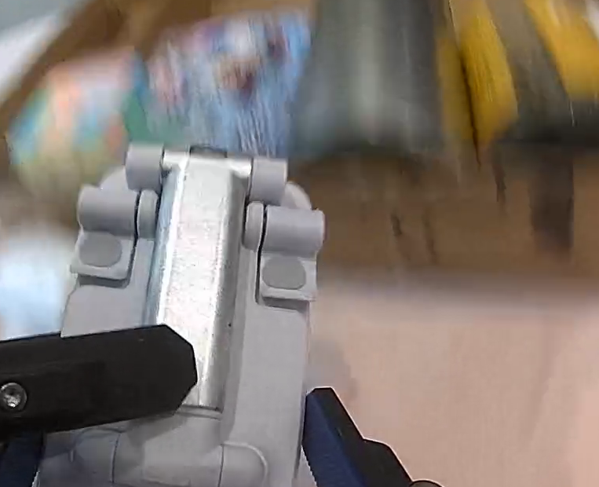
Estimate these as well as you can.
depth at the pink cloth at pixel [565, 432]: 0.171 m.
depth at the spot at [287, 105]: 0.298 m.
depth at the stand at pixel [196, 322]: 0.104 m.
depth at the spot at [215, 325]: 0.105 m.
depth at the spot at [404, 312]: 0.221 m.
